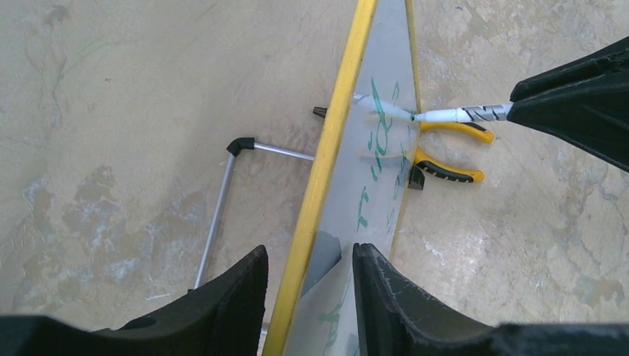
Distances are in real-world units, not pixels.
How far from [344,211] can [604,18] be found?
1.336 feet

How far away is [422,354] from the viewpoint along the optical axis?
0.195 ft

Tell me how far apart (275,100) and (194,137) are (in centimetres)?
7.9

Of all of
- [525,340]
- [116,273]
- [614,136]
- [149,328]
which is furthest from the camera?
[116,273]

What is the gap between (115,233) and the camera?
315mm

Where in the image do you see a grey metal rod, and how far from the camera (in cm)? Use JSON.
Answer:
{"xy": [217, 211], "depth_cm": 31.9}

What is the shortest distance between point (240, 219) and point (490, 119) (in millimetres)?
211

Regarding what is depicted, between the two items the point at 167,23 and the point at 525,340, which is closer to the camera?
the point at 525,340

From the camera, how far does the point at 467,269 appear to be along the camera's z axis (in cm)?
31.4

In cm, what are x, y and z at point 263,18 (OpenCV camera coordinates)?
(-4.7, -15.0, 35.2)

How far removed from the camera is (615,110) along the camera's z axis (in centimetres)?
17.0

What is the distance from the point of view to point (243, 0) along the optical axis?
13.96 inches

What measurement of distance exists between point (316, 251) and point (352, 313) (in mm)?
94

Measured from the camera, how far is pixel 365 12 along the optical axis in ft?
0.37

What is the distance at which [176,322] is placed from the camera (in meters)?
0.07

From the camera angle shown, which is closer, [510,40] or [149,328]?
[149,328]

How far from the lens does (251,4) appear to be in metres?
0.35

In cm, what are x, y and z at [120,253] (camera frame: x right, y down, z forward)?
(-16.2, 6.4, 31.2)
